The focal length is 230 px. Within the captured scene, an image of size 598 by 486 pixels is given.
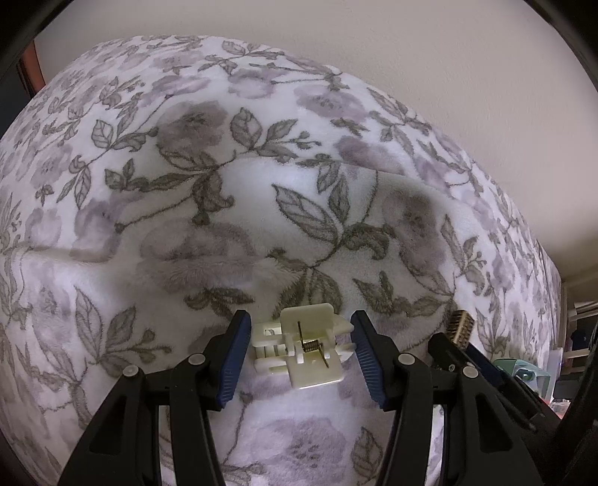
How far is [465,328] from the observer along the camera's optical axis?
148 millimetres

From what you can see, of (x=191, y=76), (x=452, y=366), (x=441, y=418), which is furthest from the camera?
(x=191, y=76)

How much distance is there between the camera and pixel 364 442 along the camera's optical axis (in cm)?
11.9

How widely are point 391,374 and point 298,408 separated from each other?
0.078m

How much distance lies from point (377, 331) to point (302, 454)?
0.326ft

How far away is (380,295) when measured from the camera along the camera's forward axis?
0.489 ft

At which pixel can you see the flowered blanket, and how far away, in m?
(232,209), 0.142 m

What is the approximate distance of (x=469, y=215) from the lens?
0.645 ft

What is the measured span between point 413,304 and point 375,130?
16.8 cm

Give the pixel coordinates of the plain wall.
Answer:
(411,56)

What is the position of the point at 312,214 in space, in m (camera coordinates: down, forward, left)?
(-0.029, 0.153, -0.010)

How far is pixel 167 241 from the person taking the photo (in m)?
0.127

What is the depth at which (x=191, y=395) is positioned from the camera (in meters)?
0.057

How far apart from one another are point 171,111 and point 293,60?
0.169 metres

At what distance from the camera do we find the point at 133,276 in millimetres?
115

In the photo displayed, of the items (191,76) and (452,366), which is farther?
(191,76)

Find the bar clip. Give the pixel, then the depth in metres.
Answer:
(314, 364), 0.092 metres

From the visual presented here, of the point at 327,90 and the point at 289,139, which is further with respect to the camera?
the point at 327,90

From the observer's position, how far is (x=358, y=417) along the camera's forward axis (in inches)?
4.88

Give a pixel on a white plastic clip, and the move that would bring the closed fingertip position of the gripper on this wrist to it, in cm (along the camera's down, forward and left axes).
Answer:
(299, 346), offset (0.4, -3.7, -0.1)

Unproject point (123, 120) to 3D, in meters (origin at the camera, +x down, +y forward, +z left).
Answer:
(-0.130, 0.141, 0.167)
